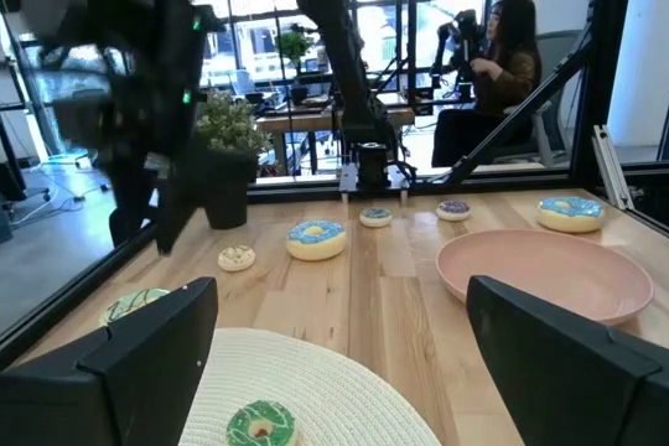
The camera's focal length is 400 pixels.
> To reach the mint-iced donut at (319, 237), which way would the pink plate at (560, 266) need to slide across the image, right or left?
left
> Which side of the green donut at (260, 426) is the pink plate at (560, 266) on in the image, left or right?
right
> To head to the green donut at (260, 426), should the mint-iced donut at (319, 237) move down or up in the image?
down
